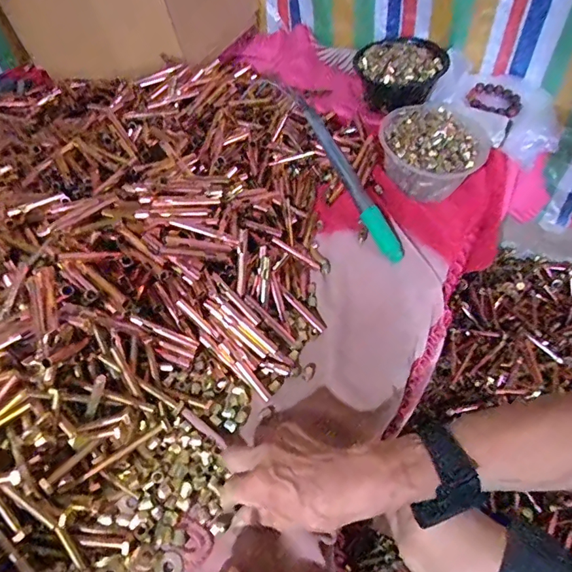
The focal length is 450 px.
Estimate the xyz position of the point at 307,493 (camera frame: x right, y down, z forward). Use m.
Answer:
(0.018, 0.176, 0.386)

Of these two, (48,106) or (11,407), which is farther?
(48,106)

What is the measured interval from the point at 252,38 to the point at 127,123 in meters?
0.40

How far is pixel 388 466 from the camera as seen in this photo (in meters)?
0.39

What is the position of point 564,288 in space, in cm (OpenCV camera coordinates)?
(63.2, 0.5, 103.1)

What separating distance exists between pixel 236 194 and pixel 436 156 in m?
0.30

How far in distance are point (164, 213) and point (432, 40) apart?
2.122 ft

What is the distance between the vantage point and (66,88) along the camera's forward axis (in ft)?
2.96

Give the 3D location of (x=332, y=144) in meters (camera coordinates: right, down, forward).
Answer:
(0.071, -0.213, 0.686)

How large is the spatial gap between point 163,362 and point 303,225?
0.941 feet

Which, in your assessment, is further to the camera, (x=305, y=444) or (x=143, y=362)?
(x=143, y=362)

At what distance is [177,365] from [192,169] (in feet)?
0.87

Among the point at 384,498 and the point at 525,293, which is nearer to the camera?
the point at 384,498

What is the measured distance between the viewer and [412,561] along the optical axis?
0.48 meters

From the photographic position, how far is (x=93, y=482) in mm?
461

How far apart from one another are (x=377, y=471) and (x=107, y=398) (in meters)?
0.28

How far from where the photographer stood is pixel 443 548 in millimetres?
458

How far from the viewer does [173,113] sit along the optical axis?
713mm

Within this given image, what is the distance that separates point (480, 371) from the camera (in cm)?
88.9

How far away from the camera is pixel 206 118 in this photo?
694 millimetres

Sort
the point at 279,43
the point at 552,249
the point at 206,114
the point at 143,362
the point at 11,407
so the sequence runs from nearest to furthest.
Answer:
the point at 11,407
the point at 143,362
the point at 206,114
the point at 279,43
the point at 552,249

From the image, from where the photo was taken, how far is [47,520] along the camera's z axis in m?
0.40

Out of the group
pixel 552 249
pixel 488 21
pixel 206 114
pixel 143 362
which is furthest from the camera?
pixel 552 249
